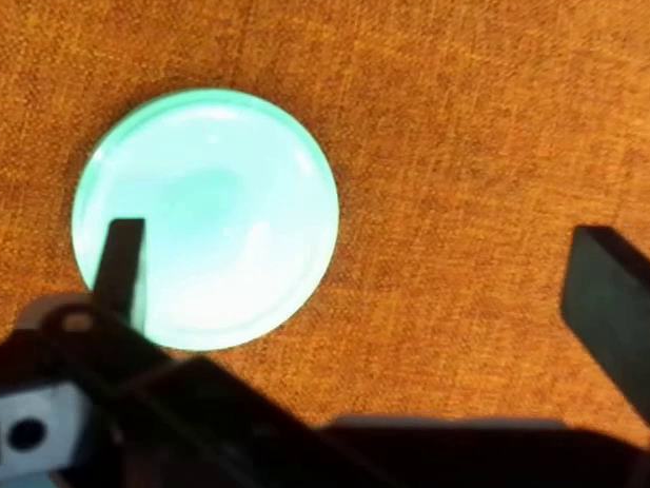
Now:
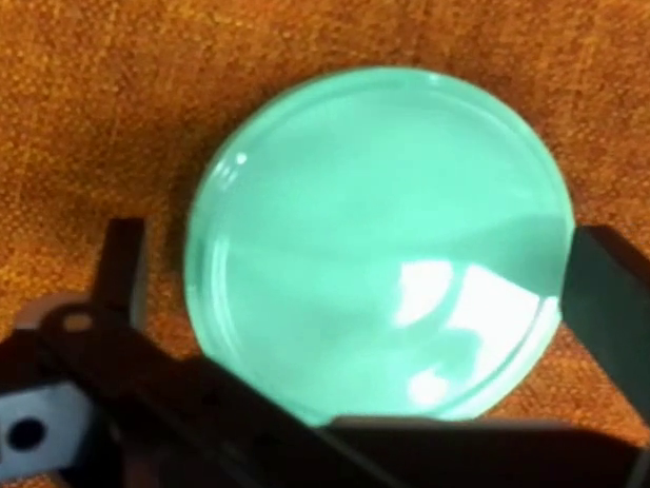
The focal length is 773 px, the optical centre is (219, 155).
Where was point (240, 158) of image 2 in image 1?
[113, 151]
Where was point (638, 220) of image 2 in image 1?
[384, 193]
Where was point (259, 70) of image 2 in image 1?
[125, 89]
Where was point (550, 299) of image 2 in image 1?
[319, 244]
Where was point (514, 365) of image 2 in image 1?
[296, 288]
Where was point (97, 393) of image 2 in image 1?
on the gripper
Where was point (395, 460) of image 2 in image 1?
on the gripper
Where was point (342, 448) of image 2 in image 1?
on the gripper
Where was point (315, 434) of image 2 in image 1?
on the gripper
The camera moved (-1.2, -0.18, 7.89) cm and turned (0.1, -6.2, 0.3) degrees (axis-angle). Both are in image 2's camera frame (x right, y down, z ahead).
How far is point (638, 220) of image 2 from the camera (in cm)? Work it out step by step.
In image 1: (384, 193)
Lens distortion: small
Without the rotation = (384, 193) rotated by (-0.1, 6.2, -0.3) degrees = (474, 194)
Shift in x = 474 - 638 = -164 px
Pixels from centre = 474 - 219 = 255 px
Depth = (focal length × move right - pixels from centre × move ahead) / shift = (773 × (-1.2) - 255 × 7.89) / (-164) = (-927.6 - 2011.95) / (-164) = -2939.55 / (-164) = 17.9 cm
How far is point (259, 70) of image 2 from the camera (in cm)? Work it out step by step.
In image 1: (125, 89)
Lens distortion: small
Without the rotation = (125, 89) rotated by (-0.1, 6.2, -0.3) degrees = (209, 91)
Shift in x = 209 - 259 = -50 px
Pixels from centre = 209 - 219 = -10 px
Depth = (focal length × move right - pixels from centre × move ahead) / shift = (773 × (-1.2) - (-10) × 7.89) / (-50) = (-927.6 - (-78.9)) / (-50) = -848.7 / (-50) = 17.0 cm
